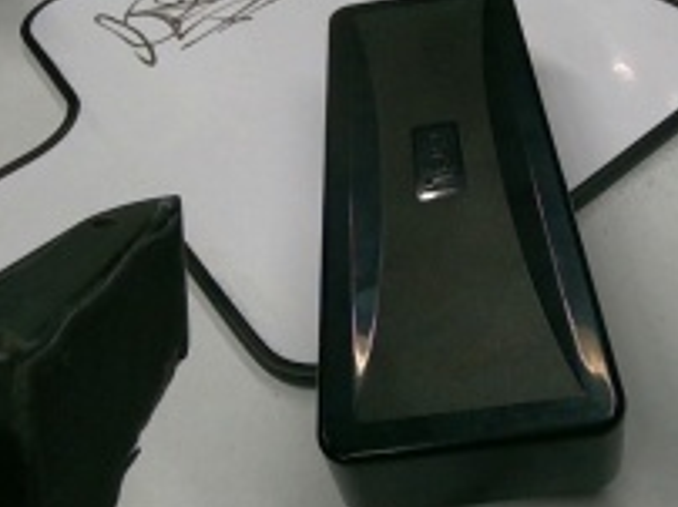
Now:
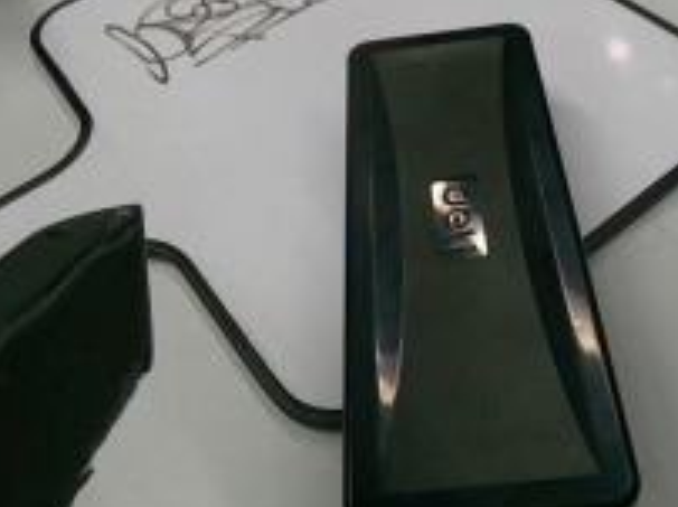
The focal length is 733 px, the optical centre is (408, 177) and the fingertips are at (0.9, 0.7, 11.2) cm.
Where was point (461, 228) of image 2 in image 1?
[441, 169]
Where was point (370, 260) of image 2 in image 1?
[347, 201]
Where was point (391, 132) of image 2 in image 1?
[371, 85]
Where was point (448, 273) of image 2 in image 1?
[426, 211]
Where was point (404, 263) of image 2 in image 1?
[382, 203]
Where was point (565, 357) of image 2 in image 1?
[546, 284]
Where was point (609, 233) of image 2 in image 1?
[598, 186]
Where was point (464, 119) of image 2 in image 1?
[444, 70]
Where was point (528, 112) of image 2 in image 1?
[509, 60]
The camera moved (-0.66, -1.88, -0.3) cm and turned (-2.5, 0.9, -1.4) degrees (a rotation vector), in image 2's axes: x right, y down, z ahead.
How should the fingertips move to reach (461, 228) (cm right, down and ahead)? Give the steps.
In image 1: (441, 169)
Lens distortion: small
Corrected for the turn = (441, 169) rotated by (2.5, -0.9, 1.4) degrees = (430, 138)
Parallax in y = 138 - 228 = -90 px
Pixels from centre = 138 - 177 = -39 px
Depth = (focal length * move down - pixels from centre * move ahead) / parallax = (733 * (-1.88) - (-39) * (-0.3)) / (-90) = (-1378.04 - 11.7) / (-90) = -1389.74 / (-90) = 15.4 cm
Right of the camera = (x - centre x) * depth / focal length = (461 - 408) * 15.4 / 733 = 1.1 cm
Down from the camera = (y - centre y) * depth / focal length = (228 - 177) * 15.4 / 733 = 1.1 cm
From the fingertips = (right, down, depth) - fingertips = (1.1, 1.1, 15.4) - (0.9, 0.7, 11.2) = (0.2, 0.4, 4.2) cm
Between the fingers? no
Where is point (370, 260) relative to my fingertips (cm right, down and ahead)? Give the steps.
In image 1: (347, 201)
Lens distortion: small
Corrected for the turn = (347, 201) rotated by (2.5, -0.9, 1.4) degrees = (335, 167)
Parallax in y = 167 - 260 = -93 px
Pixels from centre = 167 - 177 = -10 px
Depth = (focal length * move down - pixels from centre * move ahead) / parallax = (733 * (-1.88) - (-10) * (-0.3)) / (-93) = (-1378.04 - 3) / (-93) = -1381.04 / (-93) = 14.8 cm
Right of the camera = (x - centre x) * depth / focal length = (370 - 408) * 14.8 / 733 = -0.8 cm
Down from the camera = (y - centre y) * depth / focal length = (260 - 177) * 14.8 / 733 = 1.7 cm
From the fingertips = (right, down, depth) - fingertips = (-0.8, 1.7, 14.8) - (0.9, 0.7, 11.2) = (-1.7, 1.0, 3.6) cm
Between the fingers? no
